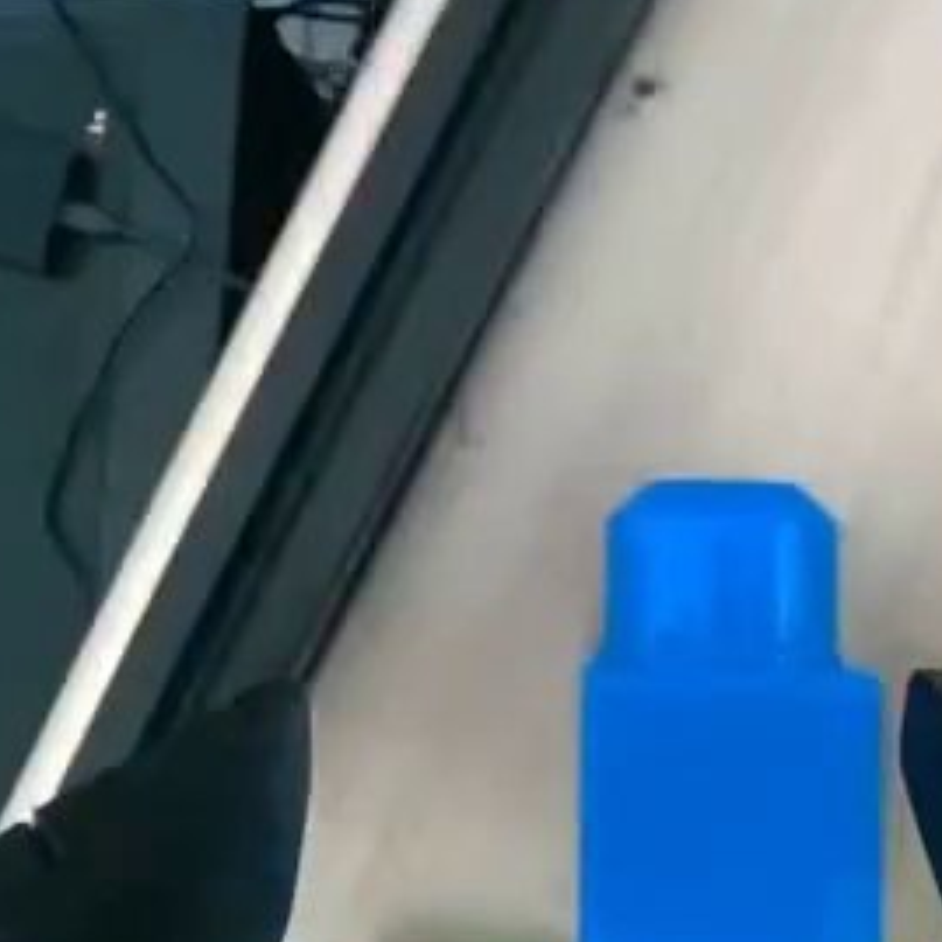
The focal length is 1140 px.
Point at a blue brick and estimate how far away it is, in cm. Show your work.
Location: (733, 716)
Opposite edges: (583, 761), (880, 761)
Size in the image = 880 - 583 = 297 px
Physical size ≈ 2.9 cm
Depth = focal length × physical size / size in the image = 1140 × 2.9 / 297 = 11.1 cm
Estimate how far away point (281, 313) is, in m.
0.138
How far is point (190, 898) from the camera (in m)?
0.077
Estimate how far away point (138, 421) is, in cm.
52.3
